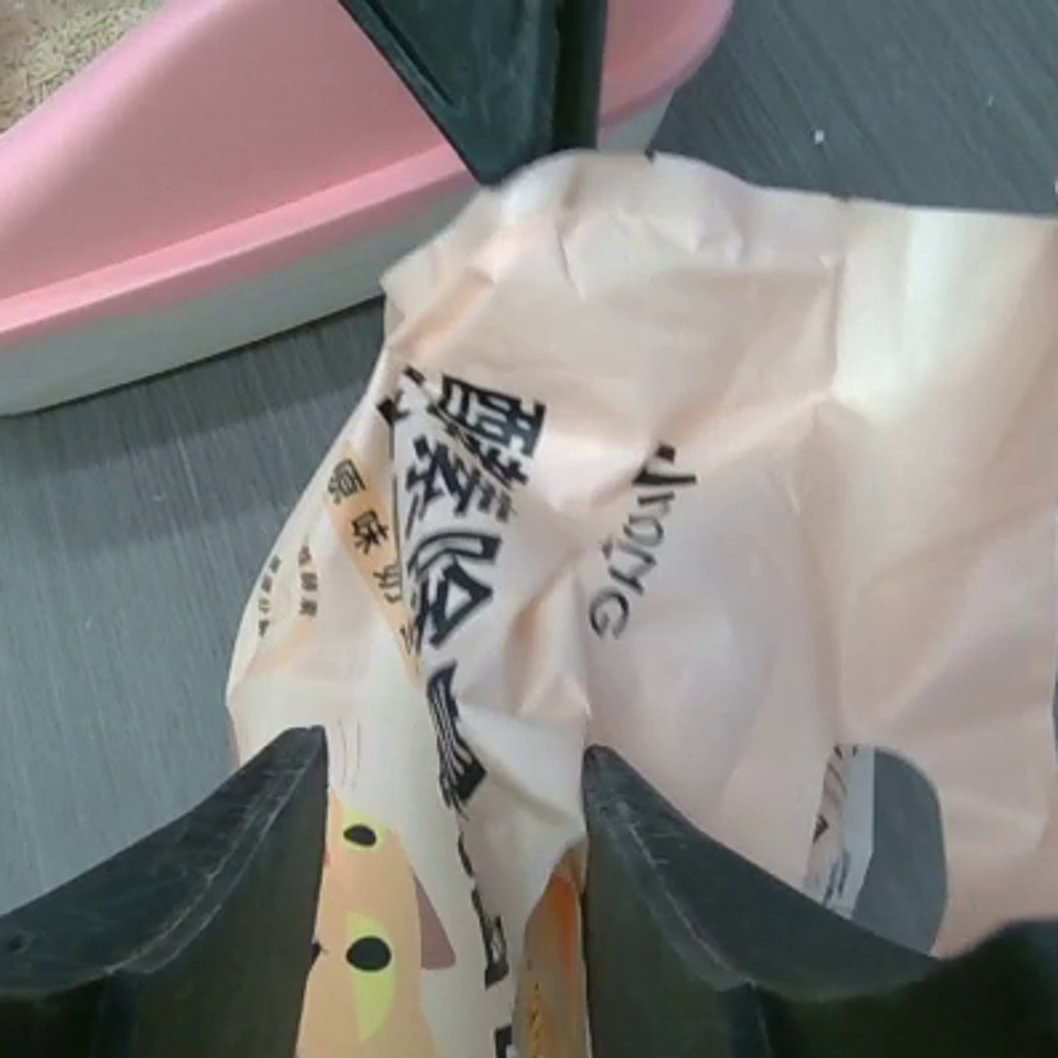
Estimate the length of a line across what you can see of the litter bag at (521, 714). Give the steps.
True size ~ 15.6 cm
Endpoints: (231, 699), (1054, 743)
Size in the image = sqrt((1054 - 231)**2 + (743 - 699)**2) = 824 px
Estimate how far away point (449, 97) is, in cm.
17.6
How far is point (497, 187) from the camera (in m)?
0.180
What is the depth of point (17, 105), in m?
0.445
